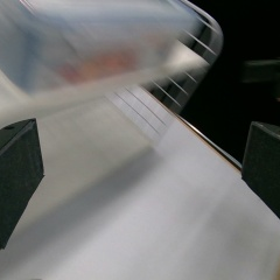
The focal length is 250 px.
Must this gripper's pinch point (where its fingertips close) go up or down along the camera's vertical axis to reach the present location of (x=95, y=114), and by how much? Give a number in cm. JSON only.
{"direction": "up", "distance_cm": 5.7}

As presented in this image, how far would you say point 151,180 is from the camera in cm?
44.9

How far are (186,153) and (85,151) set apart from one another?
0.225 meters

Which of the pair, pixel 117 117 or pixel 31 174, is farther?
pixel 117 117

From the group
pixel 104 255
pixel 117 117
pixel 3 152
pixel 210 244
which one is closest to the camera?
pixel 3 152

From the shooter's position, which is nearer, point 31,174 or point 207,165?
point 31,174

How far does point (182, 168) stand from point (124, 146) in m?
0.126

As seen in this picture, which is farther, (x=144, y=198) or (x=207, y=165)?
(x=207, y=165)

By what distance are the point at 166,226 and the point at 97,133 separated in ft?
0.667

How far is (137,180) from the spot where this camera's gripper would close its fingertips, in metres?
0.327

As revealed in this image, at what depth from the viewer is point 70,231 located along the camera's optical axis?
1.077ft

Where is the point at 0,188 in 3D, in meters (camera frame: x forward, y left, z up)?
(0.072, 0.041, -0.014)

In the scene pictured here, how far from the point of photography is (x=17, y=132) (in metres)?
0.083

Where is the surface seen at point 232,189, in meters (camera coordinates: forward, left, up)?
(0.530, -0.189, -0.102)

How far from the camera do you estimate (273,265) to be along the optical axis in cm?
43.5

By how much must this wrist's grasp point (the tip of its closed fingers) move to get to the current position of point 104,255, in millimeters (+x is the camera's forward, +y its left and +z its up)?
(211, 50, -144)

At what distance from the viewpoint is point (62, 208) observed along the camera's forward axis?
34.3cm

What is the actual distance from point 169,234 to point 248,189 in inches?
10.04

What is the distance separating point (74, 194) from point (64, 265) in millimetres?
98

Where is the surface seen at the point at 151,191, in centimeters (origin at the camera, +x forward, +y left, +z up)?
(43.1, -1.8, -8.8)

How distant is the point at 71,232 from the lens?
32.8cm

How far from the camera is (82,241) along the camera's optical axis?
0.325m

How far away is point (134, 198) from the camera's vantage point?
1.332 ft

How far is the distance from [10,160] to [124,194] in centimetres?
33.7

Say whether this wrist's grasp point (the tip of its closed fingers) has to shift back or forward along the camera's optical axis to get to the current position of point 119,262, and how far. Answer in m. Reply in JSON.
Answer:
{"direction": "forward", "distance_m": 0.213}

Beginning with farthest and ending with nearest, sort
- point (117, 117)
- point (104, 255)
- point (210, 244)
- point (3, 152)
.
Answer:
point (117, 117)
point (210, 244)
point (104, 255)
point (3, 152)

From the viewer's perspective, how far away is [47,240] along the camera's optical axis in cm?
30.8
